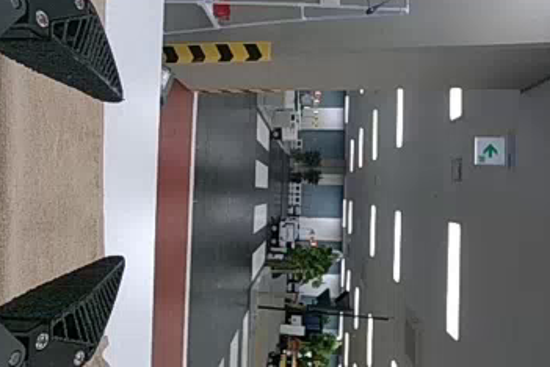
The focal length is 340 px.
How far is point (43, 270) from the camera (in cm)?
31.4
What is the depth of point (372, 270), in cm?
839.3
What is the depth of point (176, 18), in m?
2.259
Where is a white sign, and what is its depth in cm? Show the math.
Position in the image: (489, 145)
Edges: (490, 137), (490, 165)
Size in pixels = 165 − 137 = 28 px
Physical size ≈ 23.0 cm
Depth = focal length × physical size / size in pixels = 340 × 23.0 / 28 = 279.3 cm
